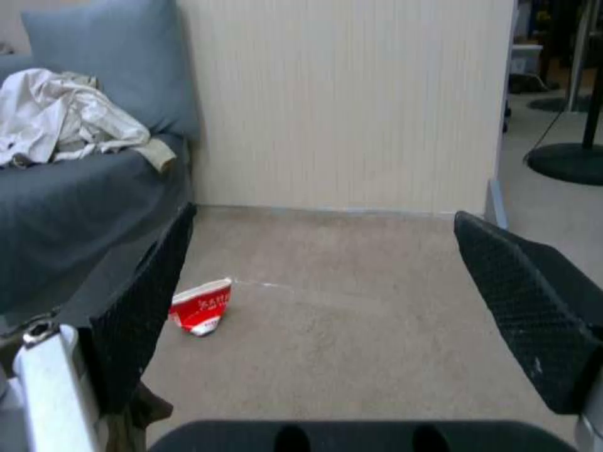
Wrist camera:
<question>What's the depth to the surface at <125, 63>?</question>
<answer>1.096 meters</answer>
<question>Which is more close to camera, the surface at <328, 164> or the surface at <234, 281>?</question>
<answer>the surface at <234, 281></answer>
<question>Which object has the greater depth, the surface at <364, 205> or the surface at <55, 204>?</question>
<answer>the surface at <364, 205></answer>
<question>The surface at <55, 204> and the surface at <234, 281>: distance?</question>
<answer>0.481 meters</answer>
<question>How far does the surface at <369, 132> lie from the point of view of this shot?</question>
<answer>1.096 meters</answer>
